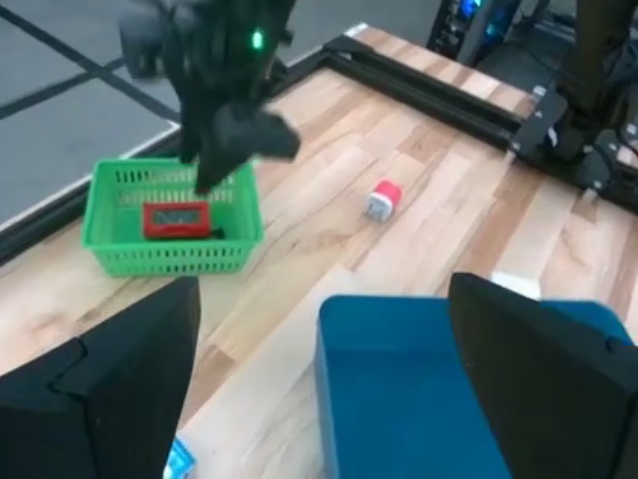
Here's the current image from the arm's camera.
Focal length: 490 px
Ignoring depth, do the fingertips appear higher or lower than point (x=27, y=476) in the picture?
Higher.
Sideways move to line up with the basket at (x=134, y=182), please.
16.5 cm to the left.
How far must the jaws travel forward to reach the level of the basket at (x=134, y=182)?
37.8 cm.
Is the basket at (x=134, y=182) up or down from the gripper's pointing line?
Down.
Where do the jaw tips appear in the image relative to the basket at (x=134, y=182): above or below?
Below.
